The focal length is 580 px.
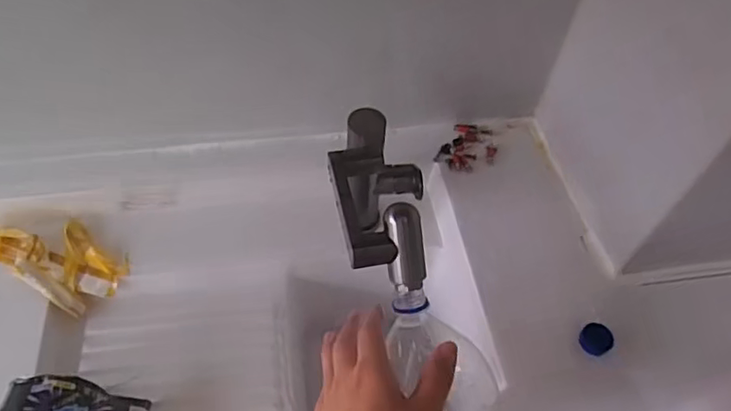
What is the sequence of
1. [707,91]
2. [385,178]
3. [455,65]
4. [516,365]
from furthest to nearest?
[455,65] → [385,178] → [516,365] → [707,91]

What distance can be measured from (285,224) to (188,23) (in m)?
0.26

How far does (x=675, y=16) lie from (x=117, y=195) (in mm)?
600

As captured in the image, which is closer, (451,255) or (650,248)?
(650,248)

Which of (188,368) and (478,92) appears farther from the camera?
(478,92)

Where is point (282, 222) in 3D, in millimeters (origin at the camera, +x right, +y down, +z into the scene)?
(-102, 21, 705)

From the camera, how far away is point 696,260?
0.62 m

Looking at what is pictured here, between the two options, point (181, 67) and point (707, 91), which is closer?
point (707, 91)

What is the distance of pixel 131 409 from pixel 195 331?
0.11 meters

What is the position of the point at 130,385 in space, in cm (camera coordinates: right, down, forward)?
(-23.7, 18.1, 57.8)

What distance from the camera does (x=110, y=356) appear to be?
0.61 metres

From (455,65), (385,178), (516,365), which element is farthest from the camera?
(455,65)

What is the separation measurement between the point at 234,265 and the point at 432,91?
1.070 feet

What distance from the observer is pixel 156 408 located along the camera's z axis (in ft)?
1.88

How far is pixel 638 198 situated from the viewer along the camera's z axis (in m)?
0.57

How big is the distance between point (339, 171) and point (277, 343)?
221 mm

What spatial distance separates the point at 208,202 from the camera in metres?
0.69

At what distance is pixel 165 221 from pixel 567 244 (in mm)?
459

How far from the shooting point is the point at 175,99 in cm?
67.8

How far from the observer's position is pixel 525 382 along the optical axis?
58.0 centimetres

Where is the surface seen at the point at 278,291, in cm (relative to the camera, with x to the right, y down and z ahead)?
(-10.1, 9.9, 66.9)

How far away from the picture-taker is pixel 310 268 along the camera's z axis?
27.45 inches

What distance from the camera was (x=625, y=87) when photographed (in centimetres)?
56.5
